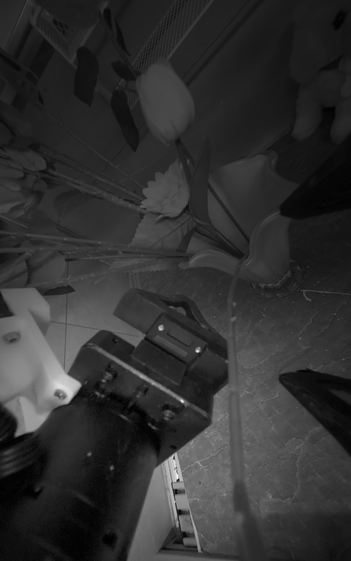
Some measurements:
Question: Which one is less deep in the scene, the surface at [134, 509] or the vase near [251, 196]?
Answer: the surface at [134, 509]

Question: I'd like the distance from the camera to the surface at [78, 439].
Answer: 7.9cm

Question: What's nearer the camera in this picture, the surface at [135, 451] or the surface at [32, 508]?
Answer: the surface at [32, 508]

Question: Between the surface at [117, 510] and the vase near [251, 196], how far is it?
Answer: 28.7cm

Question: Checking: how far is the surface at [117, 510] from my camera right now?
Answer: 6.7cm

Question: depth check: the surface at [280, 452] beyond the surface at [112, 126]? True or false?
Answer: false

